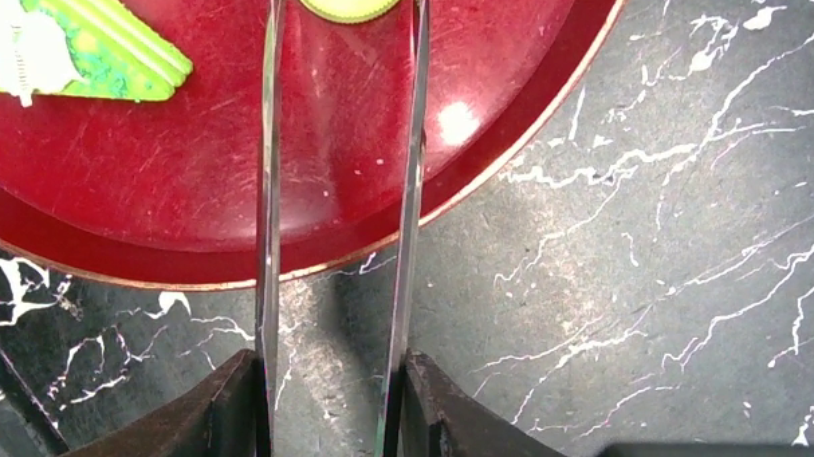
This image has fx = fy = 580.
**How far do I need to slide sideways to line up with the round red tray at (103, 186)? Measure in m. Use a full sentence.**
The left-right offset of the round red tray at (103, 186) with respect to the end effector is 0.086 meters to the left.

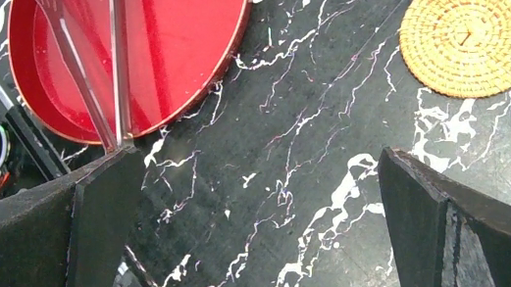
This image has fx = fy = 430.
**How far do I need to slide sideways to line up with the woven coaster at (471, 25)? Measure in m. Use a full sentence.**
The left-right offset of the woven coaster at (471, 25) with respect to the end effector is 0.153 meters to the right.

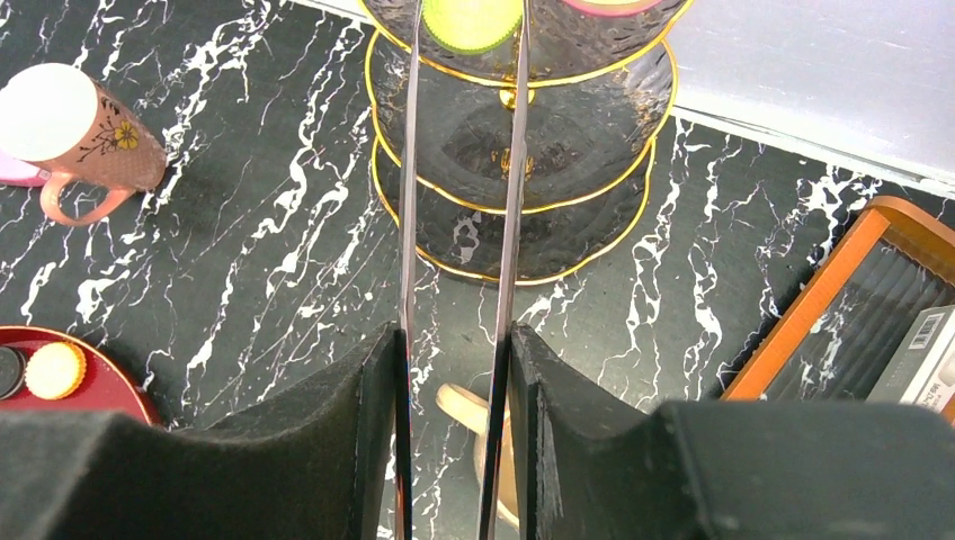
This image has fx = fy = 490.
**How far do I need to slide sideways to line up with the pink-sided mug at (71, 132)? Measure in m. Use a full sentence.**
The left-right offset of the pink-sided mug at (71, 132) with respect to the end effector is 0.296 meters to the left.

